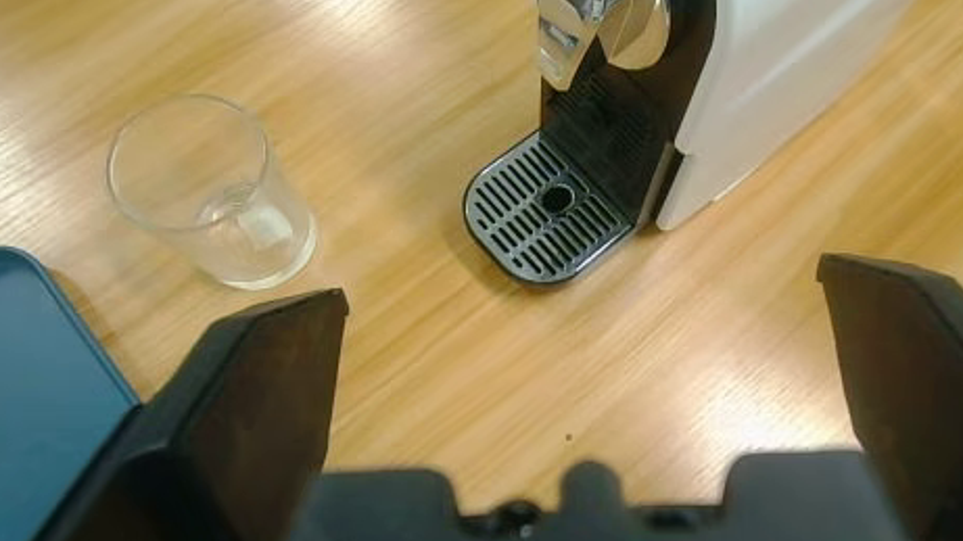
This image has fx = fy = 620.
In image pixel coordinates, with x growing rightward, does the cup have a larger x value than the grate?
no
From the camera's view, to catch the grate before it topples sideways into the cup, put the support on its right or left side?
left
